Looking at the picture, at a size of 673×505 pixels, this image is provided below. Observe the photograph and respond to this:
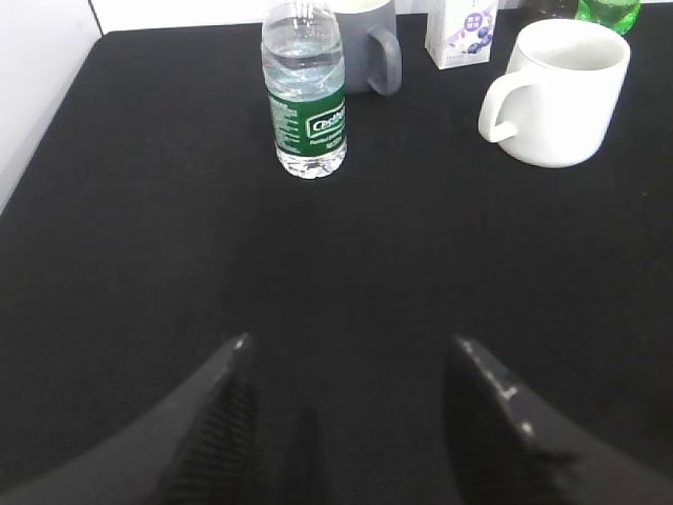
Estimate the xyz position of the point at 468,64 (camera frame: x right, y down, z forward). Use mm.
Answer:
(136, -176, 539)

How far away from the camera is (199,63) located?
55.5 centimetres

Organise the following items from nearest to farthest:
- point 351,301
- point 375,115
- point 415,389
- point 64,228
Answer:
point 415,389
point 351,301
point 64,228
point 375,115

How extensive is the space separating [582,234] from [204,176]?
0.971ft

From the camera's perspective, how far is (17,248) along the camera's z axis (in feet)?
1.254

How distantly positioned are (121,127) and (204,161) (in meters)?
0.100

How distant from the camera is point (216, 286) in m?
0.352

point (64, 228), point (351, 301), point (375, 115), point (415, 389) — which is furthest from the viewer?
point (375, 115)

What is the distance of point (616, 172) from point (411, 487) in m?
0.301

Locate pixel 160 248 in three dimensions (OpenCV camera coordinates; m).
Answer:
(-0.128, 0.010, 0.377)

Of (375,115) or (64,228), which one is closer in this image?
(64,228)

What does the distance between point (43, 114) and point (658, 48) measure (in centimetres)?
63.9

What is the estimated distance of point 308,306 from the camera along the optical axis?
1.112ft

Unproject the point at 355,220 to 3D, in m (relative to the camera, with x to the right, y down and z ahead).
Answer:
(0.014, -0.011, 0.391)

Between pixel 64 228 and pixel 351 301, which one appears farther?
pixel 64 228

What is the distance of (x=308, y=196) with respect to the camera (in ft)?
1.347

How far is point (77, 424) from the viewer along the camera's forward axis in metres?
0.291

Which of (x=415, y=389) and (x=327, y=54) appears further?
(x=327, y=54)

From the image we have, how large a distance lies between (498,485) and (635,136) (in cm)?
45.0

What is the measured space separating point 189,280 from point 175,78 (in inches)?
10.66

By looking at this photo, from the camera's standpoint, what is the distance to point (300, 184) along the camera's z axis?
1.379 feet

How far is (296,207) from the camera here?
1.318ft

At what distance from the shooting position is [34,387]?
1.006ft
